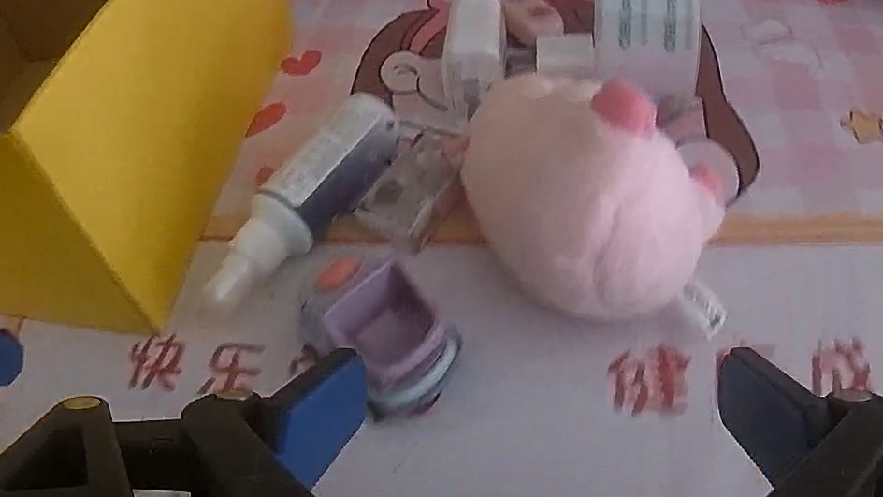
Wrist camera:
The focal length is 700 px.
Depth to the yellow box near (28, 138), please. Give it in centimetres.
Answer: About 18.0 cm.
Tell me the distance from the camera to the fluffy pink plush toy. Give it in centimetres.
Answer: About 21.5 cm.
how big is the fluffy pink plush toy lengthwise
Give it in centimetres.
Answer: About 10.3 cm.
Estimate the camera's range to the white bottle near (319, 184). Give it in centimetres.
Answer: About 27.9 cm.
